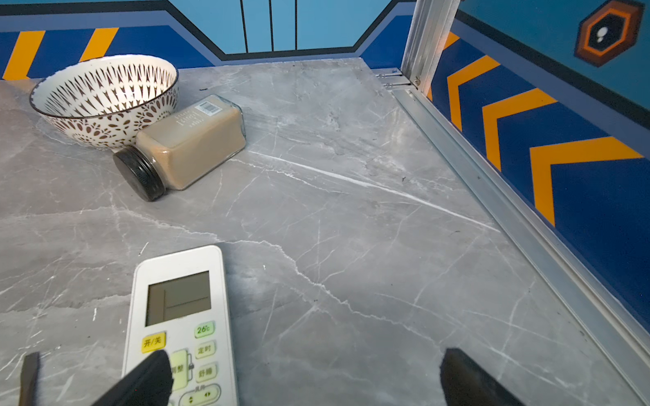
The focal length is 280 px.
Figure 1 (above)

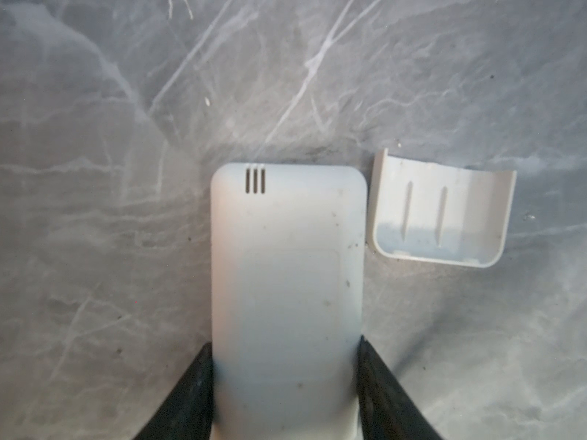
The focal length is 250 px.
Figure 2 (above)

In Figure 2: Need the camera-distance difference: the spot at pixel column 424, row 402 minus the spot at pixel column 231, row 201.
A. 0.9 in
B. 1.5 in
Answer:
B.
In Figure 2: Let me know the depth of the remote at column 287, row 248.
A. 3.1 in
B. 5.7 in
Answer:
A.
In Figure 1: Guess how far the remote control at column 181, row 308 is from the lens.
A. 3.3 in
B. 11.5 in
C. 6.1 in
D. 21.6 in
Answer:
C.
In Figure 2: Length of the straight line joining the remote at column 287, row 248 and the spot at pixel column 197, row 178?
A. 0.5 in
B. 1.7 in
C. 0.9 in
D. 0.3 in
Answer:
B.
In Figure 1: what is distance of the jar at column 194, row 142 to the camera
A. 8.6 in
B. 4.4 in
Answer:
A.
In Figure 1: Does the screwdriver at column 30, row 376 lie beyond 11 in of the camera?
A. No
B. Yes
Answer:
A.
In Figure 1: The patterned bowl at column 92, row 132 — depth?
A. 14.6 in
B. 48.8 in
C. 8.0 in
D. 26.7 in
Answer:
C.
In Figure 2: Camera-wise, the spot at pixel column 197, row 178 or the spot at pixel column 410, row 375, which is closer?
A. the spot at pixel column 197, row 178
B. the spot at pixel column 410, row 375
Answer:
A.
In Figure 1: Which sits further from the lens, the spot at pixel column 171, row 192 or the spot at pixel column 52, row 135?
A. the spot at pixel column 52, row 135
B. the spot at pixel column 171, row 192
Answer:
A.
